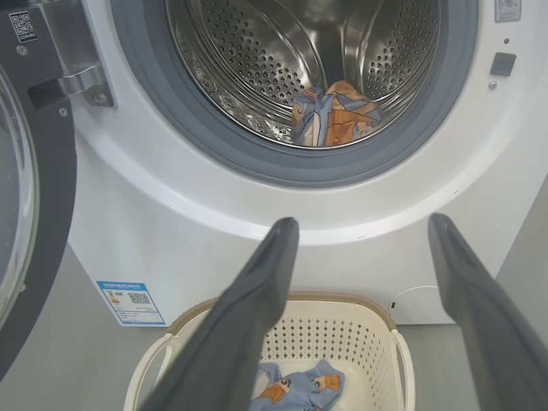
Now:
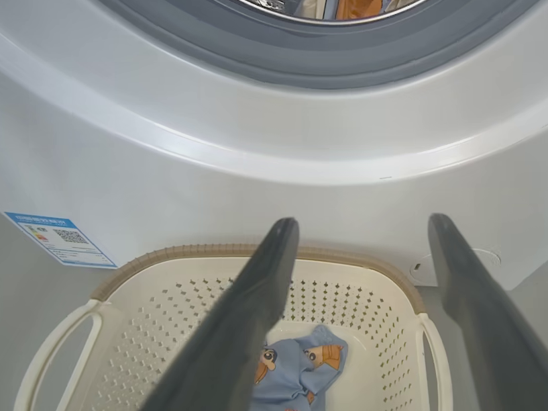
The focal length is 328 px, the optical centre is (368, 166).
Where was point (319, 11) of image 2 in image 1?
[315, 140]
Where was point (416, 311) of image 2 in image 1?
[390, 329]
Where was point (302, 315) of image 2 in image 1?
[308, 353]
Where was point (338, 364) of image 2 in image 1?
[338, 387]
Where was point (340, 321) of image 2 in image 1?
[337, 355]
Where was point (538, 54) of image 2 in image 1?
[437, 159]
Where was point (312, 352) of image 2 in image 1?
[317, 380]
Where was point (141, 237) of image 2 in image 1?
[191, 294]
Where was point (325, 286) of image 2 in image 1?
[325, 323]
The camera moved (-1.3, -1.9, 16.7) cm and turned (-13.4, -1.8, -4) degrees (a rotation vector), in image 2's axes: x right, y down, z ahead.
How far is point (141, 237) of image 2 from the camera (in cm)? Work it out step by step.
Match in image 1: (191, 294)
Lens distortion: small
With the camera's turn undone = (191, 294) rotated by (13.4, 1.8, 4) degrees = (208, 199)
Disparity in x = 208 - 141 = 67 px
Pixels from centre = 208 - 368 = -160 px
Depth = (focal length * move right - pixels from centre * move ahead) / disparity = (328 * (-1.3) - (-160) * 16.7) / 67 = (-426.4 - (-2672)) / 67 = 2245.6 / 67 = 33.5 cm
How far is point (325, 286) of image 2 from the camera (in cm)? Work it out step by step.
Match in image 1: (325, 323)
Lens distortion: small
With the camera's turn undone = (325, 323) rotated by (13.4, 1.8, 4) degrees = (331, 234)
Disparity in y = 234 - 286 = -52 px
Pixels from centre = 234 - 166 = 68 px
Depth = (focal length * move down - pixels from centre * move ahead) / disparity = (328 * (-1.9) - 68 * 16.7) / (-52) = (-623.2 - 1135.6) / (-52) = -1758.8 / (-52) = 33.8 cm
